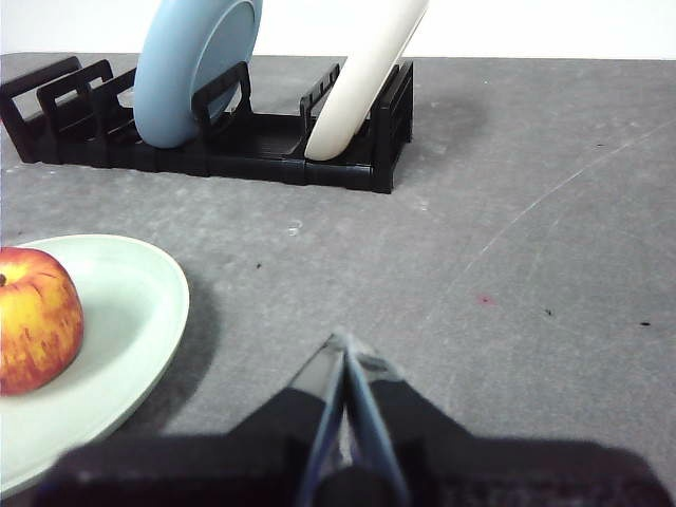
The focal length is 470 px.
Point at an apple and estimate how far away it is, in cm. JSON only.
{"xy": [35, 318], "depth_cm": 23.5}
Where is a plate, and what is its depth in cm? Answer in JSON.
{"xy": [127, 318], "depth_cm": 30.8}
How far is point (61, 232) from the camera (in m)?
0.393
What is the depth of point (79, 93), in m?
0.510
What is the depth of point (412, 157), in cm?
46.0
